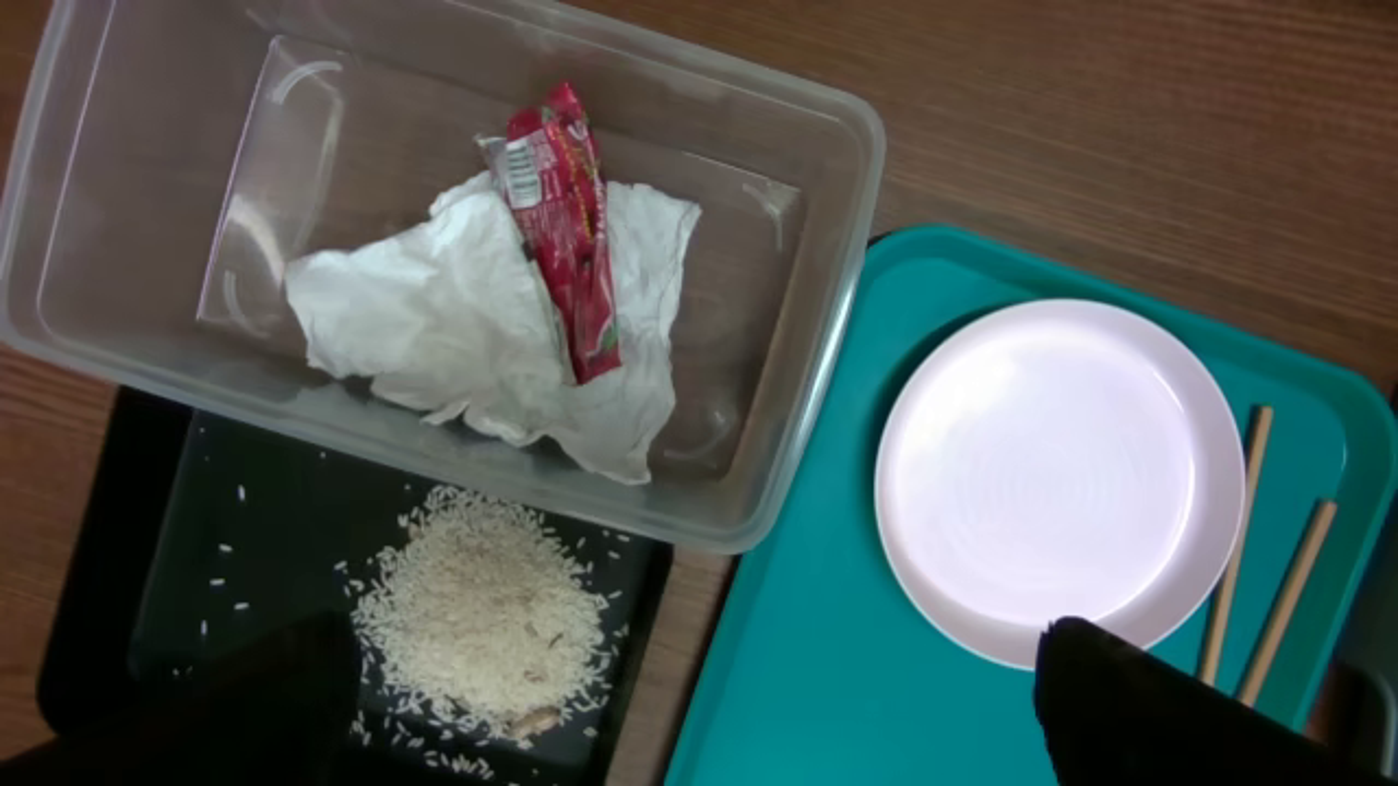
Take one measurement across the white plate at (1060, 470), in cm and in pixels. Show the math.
Physical size ≈ 19.0 cm
Edge pixels: (876, 513), (1239, 446)
Size in the image = √((1239 − 876)² + (513 − 446)²) = 369 px
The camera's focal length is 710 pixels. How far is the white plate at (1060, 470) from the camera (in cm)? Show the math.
Distance from the camera = focal length × physical size / size in the image = 710 × 19.0 / 369 = 36.6 cm
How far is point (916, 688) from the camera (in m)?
0.377
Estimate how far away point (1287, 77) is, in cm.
37.2
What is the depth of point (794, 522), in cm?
37.2
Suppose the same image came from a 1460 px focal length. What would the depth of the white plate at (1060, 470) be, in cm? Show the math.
Distance from the camera = focal length × physical size / size in the image = 1460 × 19.0 / 369 = 75.2 cm
